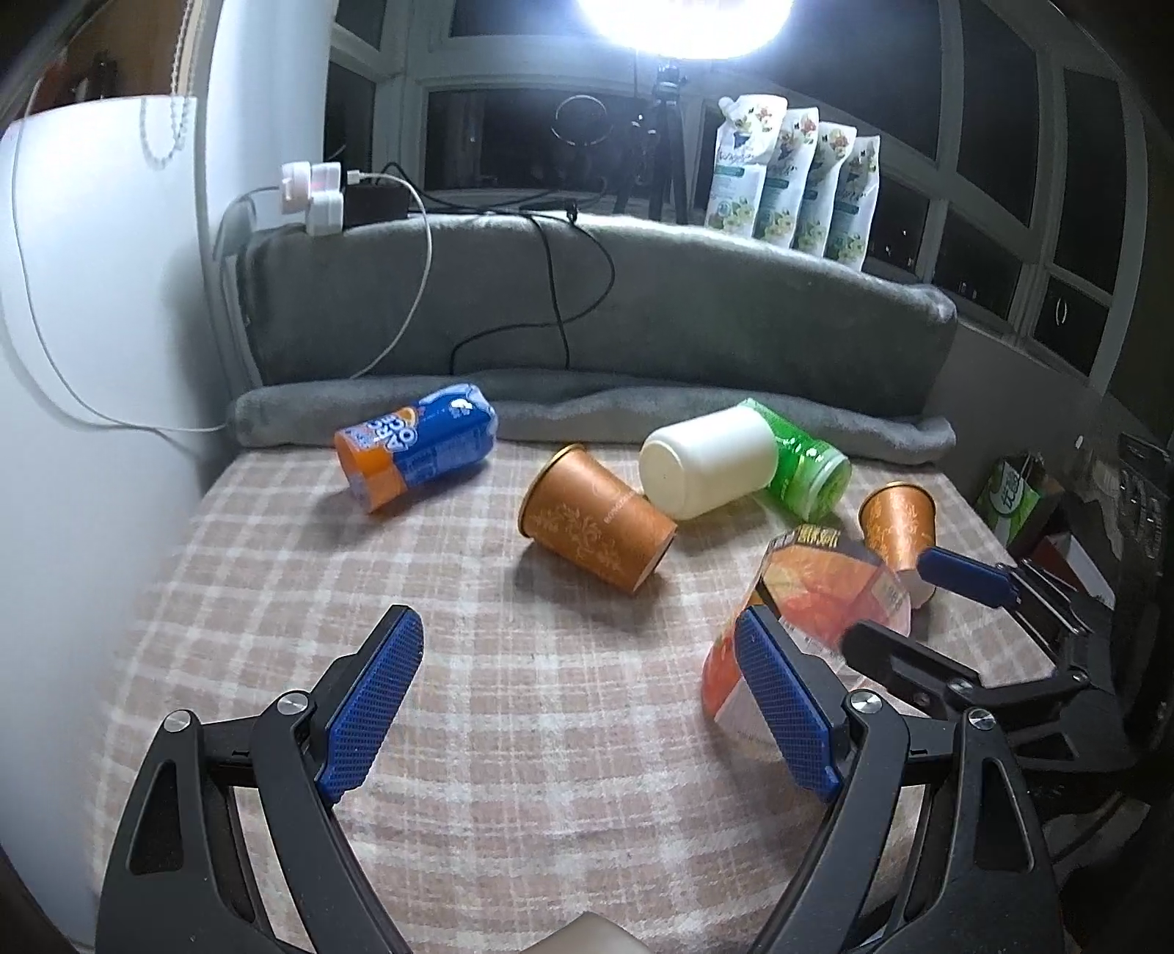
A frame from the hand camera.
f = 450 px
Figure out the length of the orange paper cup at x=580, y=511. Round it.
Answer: around 0.09 meters
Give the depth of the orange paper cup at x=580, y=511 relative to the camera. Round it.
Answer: around 0.26 meters
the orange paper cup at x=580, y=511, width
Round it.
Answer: around 0.06 meters
